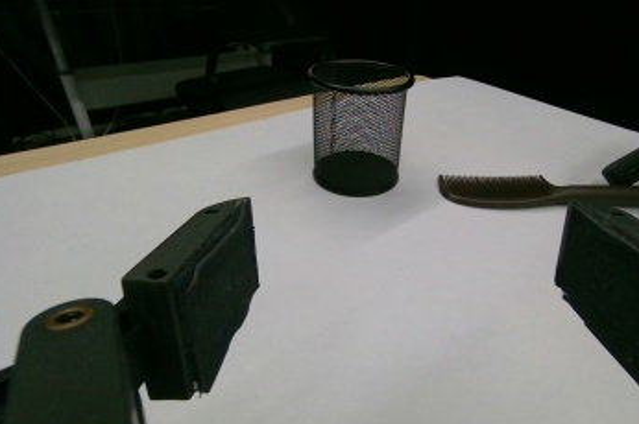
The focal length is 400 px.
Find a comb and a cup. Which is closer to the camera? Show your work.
Comb: pixel (525, 190), depth ≈ 37.4 cm
Cup: pixel (359, 93), depth ≈ 30.4 cm
Comparison: 30.4 < 37.4
Answer: cup
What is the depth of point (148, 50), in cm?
173.7
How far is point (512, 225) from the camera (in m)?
0.344
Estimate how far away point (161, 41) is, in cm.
174.5
